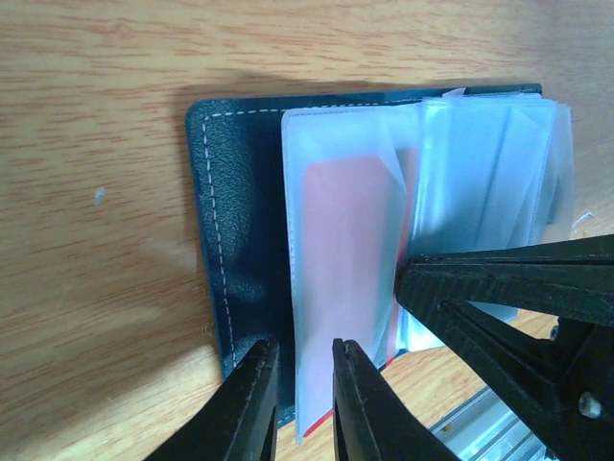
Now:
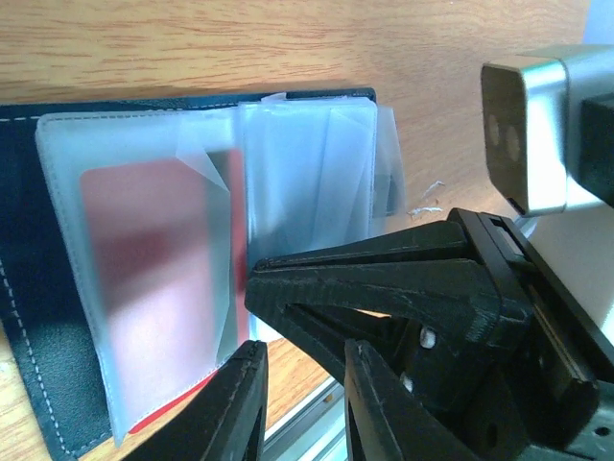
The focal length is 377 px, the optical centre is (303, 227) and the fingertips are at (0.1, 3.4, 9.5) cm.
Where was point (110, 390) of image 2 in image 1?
[299, 382]
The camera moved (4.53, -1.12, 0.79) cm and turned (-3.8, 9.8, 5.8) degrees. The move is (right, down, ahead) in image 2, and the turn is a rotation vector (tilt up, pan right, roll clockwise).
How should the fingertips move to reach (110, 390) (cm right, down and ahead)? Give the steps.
In image 1: (299, 382)
Lens distortion: small
With the camera's turn undone = (299, 382) rotated by (3.8, -9.8, -5.8) degrees = (249, 358)
Parallax in x = 249 − 110 = 139 px
Pixels from centre = 249 − 303 = -54 px
Depth = (focal length × move right − pixels from centre × move ahead) / parallax = (377 × 4.53 − (-54) × 0.79) / 139 = (1707.81 − (-42.66)) / 139 = 1750.47 / 139 = 12.6 cm
Right of the camera = (x − centre x) × depth / focal length = (110 − 303) × 12.6 / 377 = -6.5 cm
Down from the camera = (y − centre y) × depth / focal length = (390 − 227) × 12.6 / 377 = 5.4 cm
From the fingertips = (right, down, depth) − fingertips = (-6.5, 5.4, 12.6) − (0.1, 3.4, 9.5) = (-6.6, 2.0, 3.1) cm
Between the fingers? no
